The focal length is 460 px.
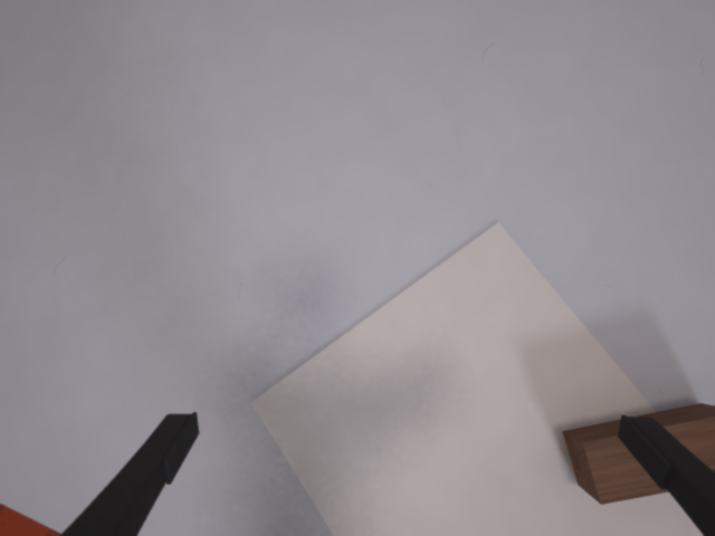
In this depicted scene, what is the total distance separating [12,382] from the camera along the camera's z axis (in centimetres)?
36.3

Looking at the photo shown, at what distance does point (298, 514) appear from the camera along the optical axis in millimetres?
321

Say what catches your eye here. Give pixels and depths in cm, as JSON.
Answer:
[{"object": "block", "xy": [617, 466], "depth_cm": 26.6}]

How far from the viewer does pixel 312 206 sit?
0.358m

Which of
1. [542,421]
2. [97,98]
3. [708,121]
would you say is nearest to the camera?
[542,421]

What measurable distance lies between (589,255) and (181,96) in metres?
0.348

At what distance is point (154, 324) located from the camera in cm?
35.7

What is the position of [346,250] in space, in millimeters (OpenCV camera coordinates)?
(-8, -13, 349)

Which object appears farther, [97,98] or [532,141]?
[97,98]

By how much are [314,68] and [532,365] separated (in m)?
0.286

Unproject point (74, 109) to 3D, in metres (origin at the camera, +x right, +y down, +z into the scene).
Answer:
(-0.247, -0.138, 0.399)

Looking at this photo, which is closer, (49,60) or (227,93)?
(227,93)

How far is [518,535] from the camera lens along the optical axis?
0.986 ft

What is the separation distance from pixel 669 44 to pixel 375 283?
0.285 metres

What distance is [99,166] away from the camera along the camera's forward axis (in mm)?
387

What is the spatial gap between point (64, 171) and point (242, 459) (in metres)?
0.283

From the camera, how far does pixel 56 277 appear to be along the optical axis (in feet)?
1.228

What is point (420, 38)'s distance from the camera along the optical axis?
37.1 cm
